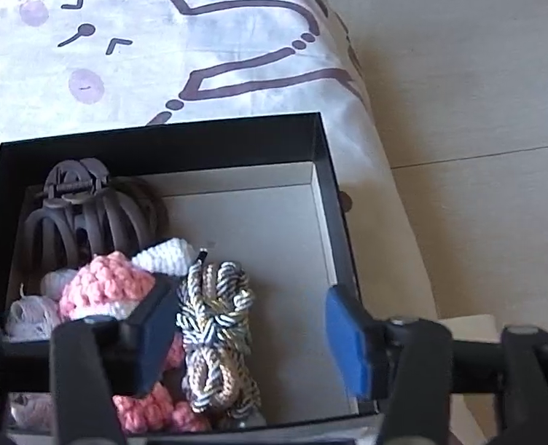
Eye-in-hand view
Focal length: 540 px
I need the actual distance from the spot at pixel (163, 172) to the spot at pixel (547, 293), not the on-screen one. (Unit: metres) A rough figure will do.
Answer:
0.41
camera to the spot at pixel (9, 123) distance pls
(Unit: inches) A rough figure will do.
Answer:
16
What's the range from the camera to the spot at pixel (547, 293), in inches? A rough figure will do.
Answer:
20
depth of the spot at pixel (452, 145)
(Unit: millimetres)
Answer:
607
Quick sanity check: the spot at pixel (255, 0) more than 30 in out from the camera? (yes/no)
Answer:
no
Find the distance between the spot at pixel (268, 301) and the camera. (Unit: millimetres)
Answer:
318
